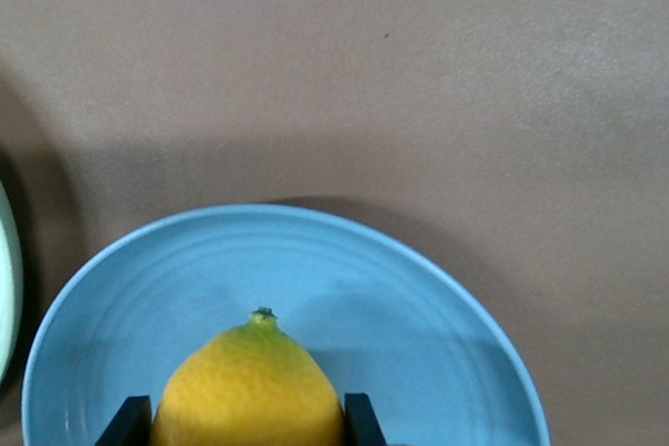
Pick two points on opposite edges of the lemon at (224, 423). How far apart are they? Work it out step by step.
True size: about 5.4 cm
Edges: (153, 423), (343, 423)
Apparent size = 343 - 153 = 190 px
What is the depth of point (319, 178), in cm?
18.3
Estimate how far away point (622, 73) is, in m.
0.157
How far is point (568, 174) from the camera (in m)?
0.166
